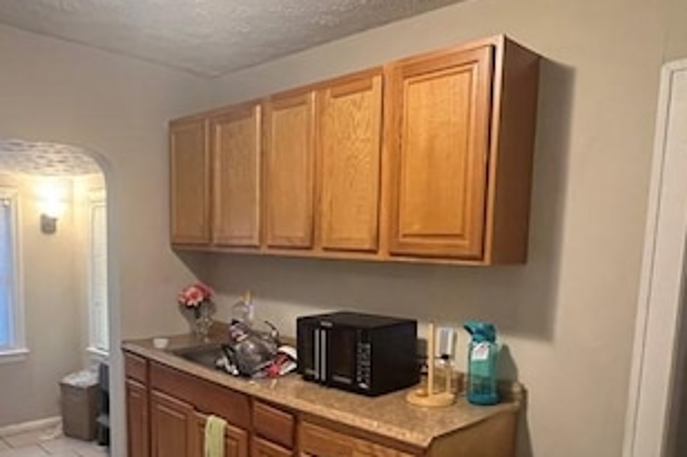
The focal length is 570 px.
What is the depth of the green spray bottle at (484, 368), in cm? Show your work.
Edge pixels: (481, 321), (484, 405)
Actual span ≈ 32.7 cm
Span in the image = sqrt((484 - 481)^2 + (405 - 321)^2) = 84 px
Depth = focal length * actual span / span in the image = 570 * 32.7 / 84 = 221.9 cm
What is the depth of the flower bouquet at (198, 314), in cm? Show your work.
Edge pixels: (182, 289), (209, 337)
Actual span ≈ 35.0 cm
Span in the image = sqrt((209 - 182)^2 + (337 - 289)^2) = 55 px
Depth = focal length * actual span / span in the image = 570 * 35.0 / 55 = 362.7 cm
